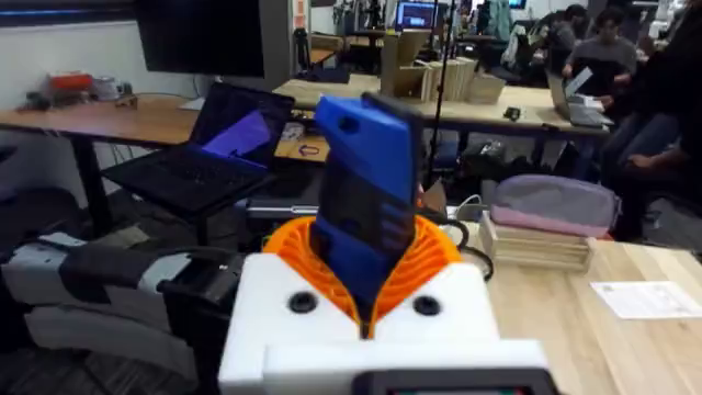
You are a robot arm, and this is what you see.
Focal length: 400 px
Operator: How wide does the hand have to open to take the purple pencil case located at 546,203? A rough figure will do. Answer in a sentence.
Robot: To grasp the purple pencil case located at 546,203, the gripper must open about 10 cm.
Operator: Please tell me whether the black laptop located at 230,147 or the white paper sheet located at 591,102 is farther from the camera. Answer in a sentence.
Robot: Ranking the black laptop located at 230,147 and the white paper sheet located at 591,102 by depth, the farther comes out as the white paper sheet.
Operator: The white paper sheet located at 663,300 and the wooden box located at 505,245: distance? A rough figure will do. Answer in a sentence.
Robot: Going straight from the white paper sheet located at 663,300 to the wooden box located at 505,245 covers 28 cm.
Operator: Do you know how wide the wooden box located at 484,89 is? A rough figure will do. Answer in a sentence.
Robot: The width across the wooden box located at 484,89 works out to 20 cm.
